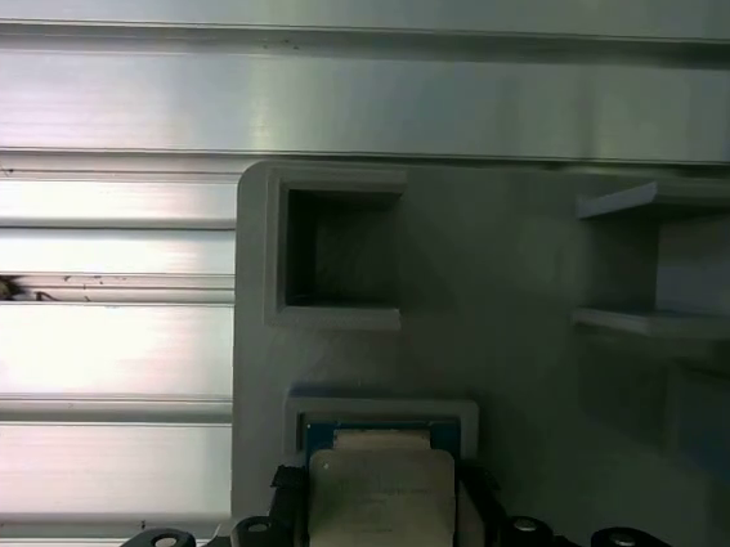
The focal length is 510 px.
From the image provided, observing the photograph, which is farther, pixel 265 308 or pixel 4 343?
pixel 4 343

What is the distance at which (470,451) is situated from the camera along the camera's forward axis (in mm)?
151

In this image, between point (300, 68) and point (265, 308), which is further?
point (300, 68)

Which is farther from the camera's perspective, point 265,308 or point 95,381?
point 95,381

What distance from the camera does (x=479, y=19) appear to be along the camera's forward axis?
0.166m

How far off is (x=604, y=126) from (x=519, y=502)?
12.6cm

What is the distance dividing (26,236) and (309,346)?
0.324ft

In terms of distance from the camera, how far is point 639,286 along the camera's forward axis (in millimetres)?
165

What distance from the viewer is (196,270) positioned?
0.164 meters

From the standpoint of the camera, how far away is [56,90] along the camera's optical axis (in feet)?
0.523

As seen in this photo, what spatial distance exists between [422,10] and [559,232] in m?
0.083

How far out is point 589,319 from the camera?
157mm

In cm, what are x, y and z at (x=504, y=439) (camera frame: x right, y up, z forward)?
(4.5, -5.4, 16.4)

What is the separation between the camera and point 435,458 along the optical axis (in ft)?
0.472

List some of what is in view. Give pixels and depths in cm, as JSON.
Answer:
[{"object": "grey fixture", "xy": [519, 363], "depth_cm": 16.4}, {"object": "cpu", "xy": [380, 509], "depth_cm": 14.1}]

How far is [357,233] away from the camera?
16.0 centimetres

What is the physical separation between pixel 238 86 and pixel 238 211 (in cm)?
4.0

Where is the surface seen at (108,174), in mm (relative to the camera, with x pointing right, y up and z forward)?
(-83, 32, 162)
